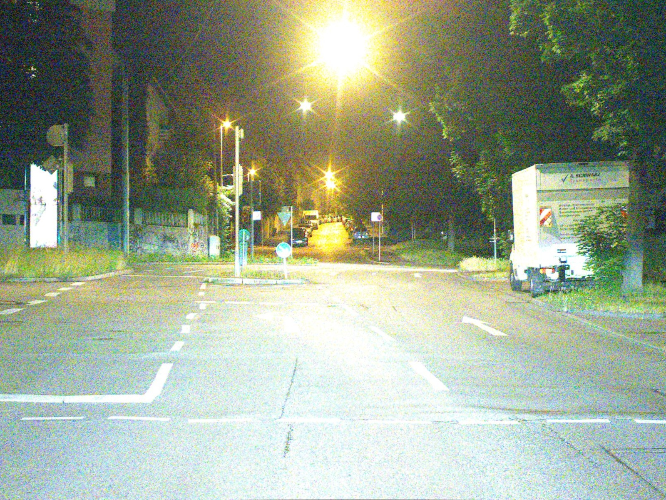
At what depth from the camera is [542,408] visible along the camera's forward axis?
12501 mm

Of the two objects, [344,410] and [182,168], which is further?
[182,168]

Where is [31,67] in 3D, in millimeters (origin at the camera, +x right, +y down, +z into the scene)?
(-10477, -6301, 49642)

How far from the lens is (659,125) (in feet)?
87.8

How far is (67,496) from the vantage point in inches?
322

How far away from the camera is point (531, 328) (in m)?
23.6

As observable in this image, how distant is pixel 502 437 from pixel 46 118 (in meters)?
39.8

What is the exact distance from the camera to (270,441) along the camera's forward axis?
1044cm

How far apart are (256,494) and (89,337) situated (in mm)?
11843

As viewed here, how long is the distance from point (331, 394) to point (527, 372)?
3262mm

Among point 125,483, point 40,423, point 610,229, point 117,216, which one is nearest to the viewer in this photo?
point 125,483

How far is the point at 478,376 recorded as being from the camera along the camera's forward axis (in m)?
15.4

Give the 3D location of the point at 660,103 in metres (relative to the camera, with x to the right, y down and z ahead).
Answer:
(6.36, -2.83, 27.65)

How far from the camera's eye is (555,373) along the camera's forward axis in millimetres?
15794

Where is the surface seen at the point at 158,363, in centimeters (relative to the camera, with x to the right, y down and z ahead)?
(-198, 128, 1619)

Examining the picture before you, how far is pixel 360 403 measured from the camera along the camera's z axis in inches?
505

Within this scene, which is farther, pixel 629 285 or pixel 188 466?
pixel 629 285

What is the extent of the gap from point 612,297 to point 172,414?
1781 centimetres

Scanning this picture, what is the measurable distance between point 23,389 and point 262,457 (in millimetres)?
4545

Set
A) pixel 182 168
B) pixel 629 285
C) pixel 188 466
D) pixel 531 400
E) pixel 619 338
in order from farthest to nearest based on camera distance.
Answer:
pixel 182 168
pixel 629 285
pixel 619 338
pixel 531 400
pixel 188 466

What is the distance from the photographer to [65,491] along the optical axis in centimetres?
836

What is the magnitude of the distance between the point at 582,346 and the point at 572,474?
34.5 feet

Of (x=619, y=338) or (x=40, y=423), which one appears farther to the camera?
(x=619, y=338)
